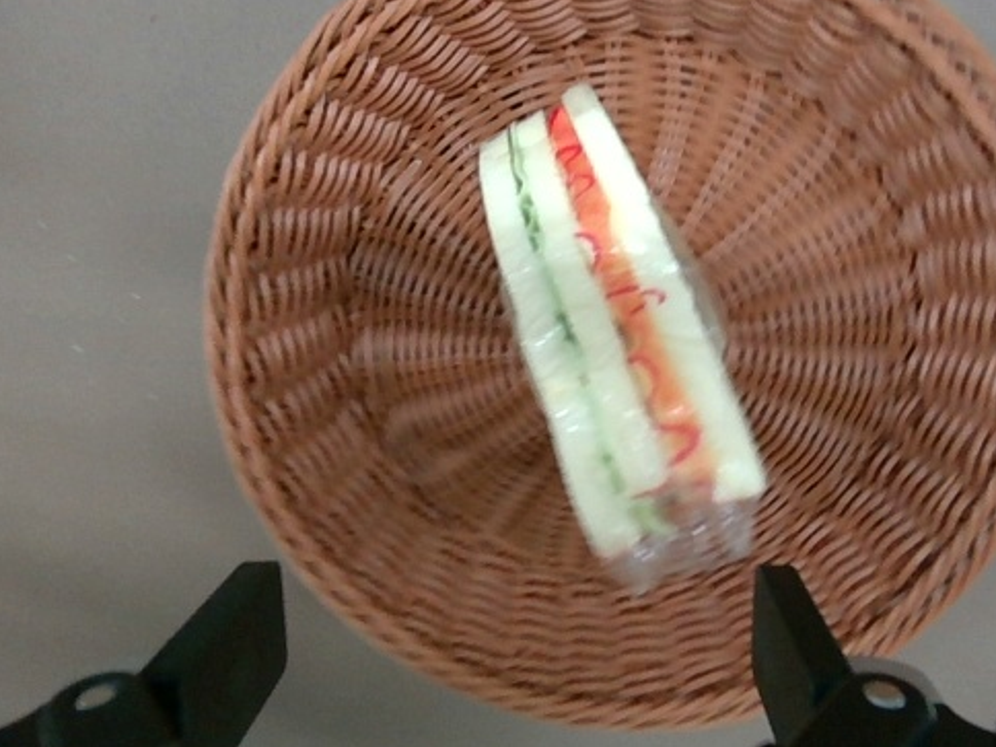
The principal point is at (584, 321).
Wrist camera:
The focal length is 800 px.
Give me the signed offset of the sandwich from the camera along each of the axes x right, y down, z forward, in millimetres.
(8, 14, 215)
